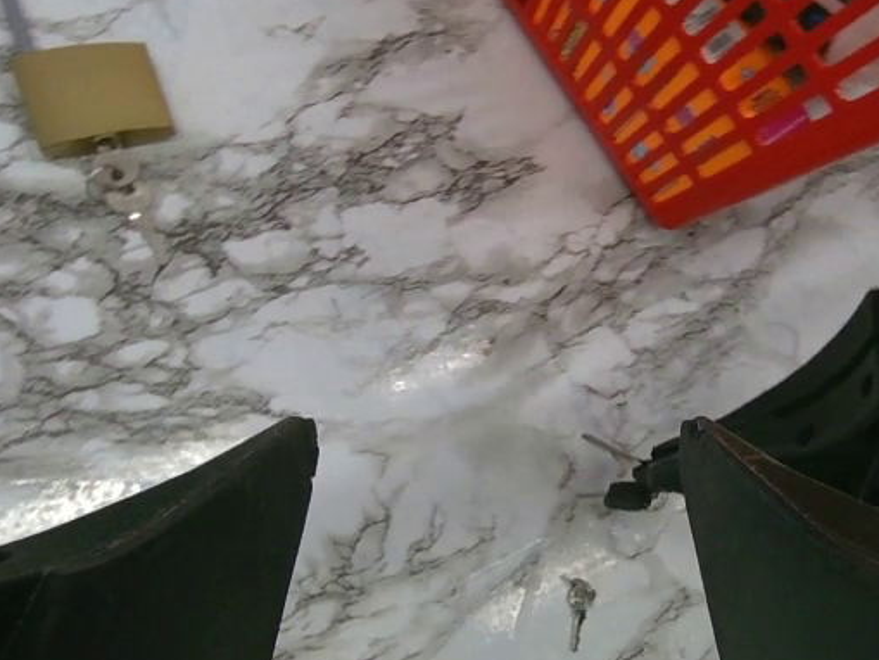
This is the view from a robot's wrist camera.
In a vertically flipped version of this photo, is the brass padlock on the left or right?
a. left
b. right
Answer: a. left
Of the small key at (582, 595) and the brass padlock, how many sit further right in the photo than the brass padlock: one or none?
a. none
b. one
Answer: b. one
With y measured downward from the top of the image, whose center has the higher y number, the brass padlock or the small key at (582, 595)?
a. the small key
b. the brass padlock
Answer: a. the small key
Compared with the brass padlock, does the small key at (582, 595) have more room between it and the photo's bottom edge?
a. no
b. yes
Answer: a. no
